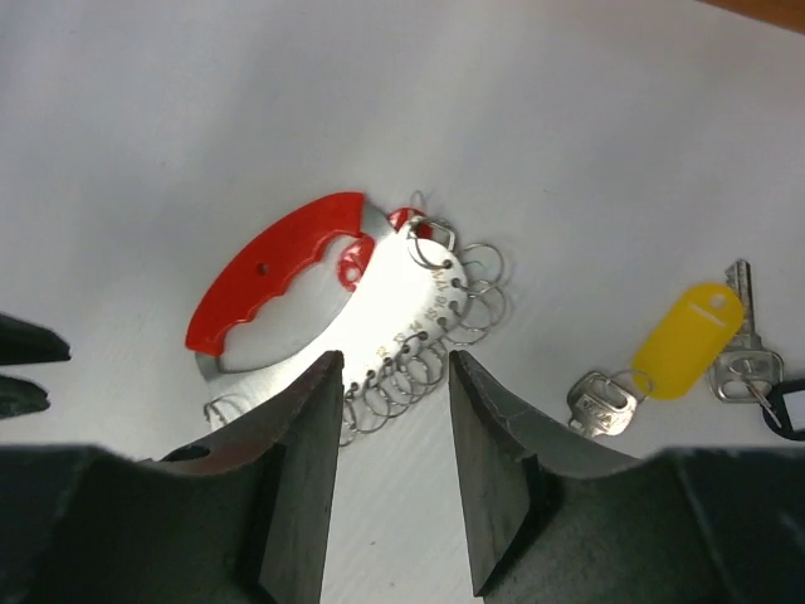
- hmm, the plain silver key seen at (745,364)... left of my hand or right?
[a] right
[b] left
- a
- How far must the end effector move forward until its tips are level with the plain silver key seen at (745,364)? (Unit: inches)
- 0.5 inches
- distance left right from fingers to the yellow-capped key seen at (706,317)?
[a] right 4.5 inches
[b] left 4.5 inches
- a
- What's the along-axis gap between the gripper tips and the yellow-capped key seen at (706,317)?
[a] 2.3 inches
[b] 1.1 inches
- b
